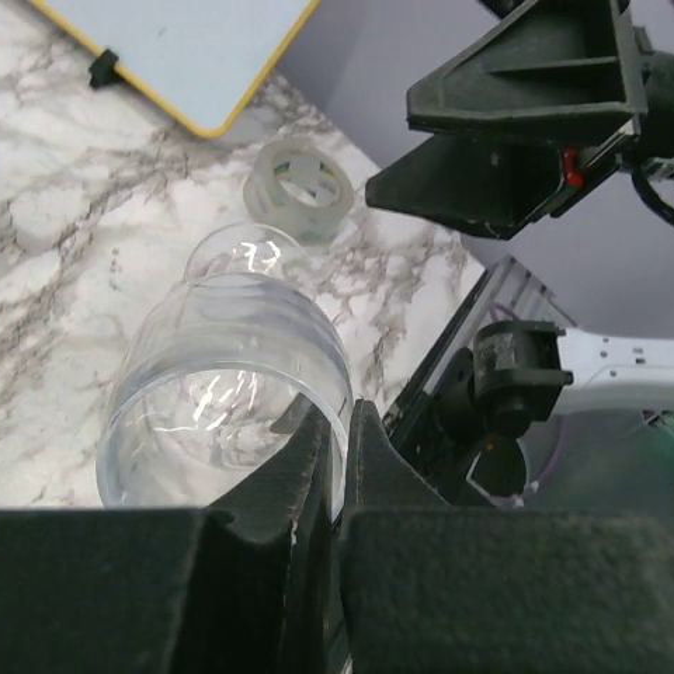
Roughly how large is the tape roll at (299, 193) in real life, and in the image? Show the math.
True size ~ 10.6 cm
Opposite edges: (253, 168), (348, 214)
Apparent size = sqrt((348 - 253)**2 + (214 - 168)**2) = 106 px
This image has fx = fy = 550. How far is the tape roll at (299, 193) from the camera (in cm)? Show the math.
Distance from the camera = focal length * true size / apparent size = 550 * 10.6 / 106 = 55.0 cm
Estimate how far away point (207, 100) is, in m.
0.543
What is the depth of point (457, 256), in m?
0.720
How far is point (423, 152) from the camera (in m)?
0.263
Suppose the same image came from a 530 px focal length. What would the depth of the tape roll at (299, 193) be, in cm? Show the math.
Distance from the camera = focal length * true size / apparent size = 530 * 10.6 / 106 = 53.0 cm
